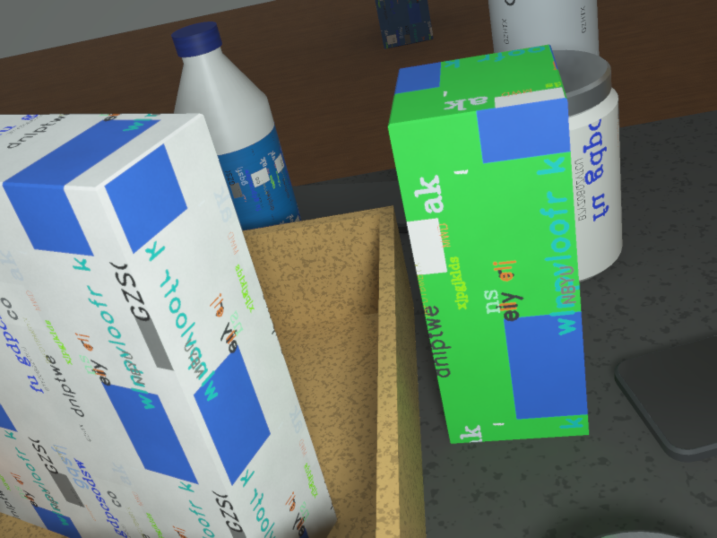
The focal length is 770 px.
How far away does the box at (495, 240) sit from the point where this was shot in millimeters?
331 mm

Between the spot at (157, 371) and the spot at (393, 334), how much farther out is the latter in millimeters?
100 mm

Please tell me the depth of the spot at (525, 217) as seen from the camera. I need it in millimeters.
323 mm

